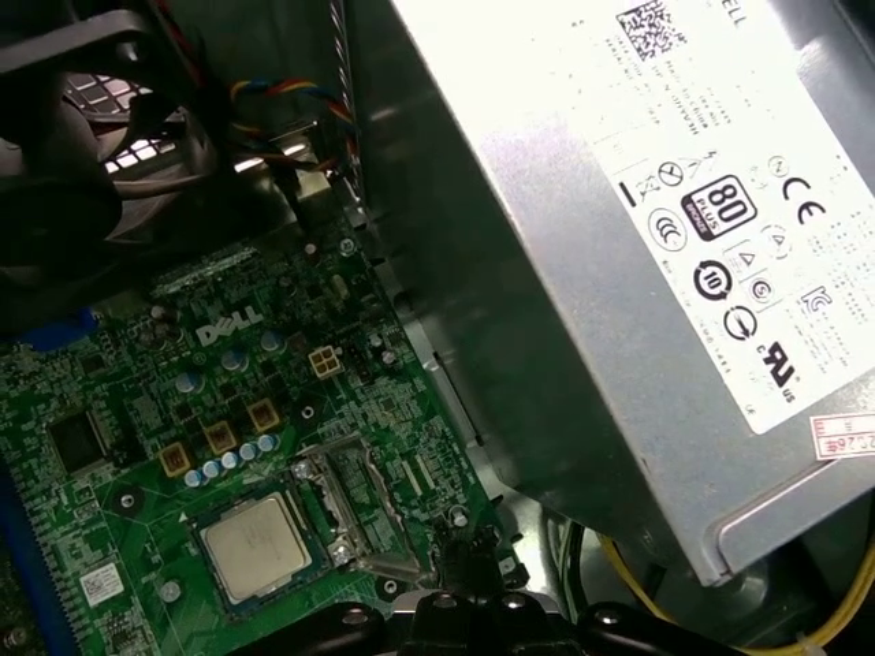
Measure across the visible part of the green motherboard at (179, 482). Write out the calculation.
Actual size ≈ 16.0 cm
Edge pixels: (38, 540), (429, 380)
Apparent size = √((429 − 38)² + (540 − 380)²) = 422 px
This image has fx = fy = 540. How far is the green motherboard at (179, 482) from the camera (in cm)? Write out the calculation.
Depth = focal length × actual size ÷ apparent size = 540 × 16.0 ÷ 422 = 20.5 cm
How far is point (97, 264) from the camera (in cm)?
16.3
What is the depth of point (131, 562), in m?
0.203
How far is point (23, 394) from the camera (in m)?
0.209
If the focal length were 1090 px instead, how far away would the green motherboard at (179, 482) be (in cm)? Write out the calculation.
Depth = focal length × actual size ÷ apparent size = 1090 × 16.0 ÷ 422 = 41.3 cm
